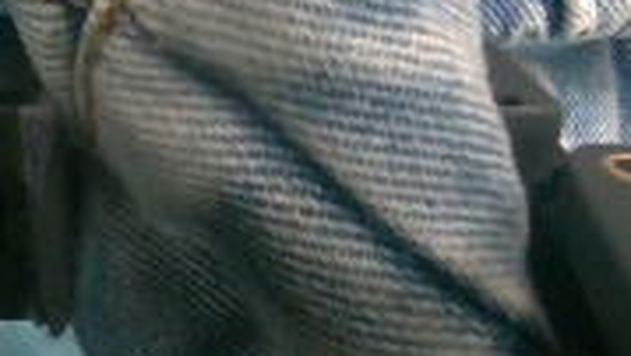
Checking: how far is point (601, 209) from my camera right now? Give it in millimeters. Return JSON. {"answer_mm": 72}
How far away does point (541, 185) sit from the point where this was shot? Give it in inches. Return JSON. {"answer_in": 3.1}
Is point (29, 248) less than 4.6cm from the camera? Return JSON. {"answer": false}
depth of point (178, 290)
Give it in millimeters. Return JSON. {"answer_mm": 85}
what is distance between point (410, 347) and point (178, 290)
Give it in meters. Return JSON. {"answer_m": 0.027}
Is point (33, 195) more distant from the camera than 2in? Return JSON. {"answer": true}
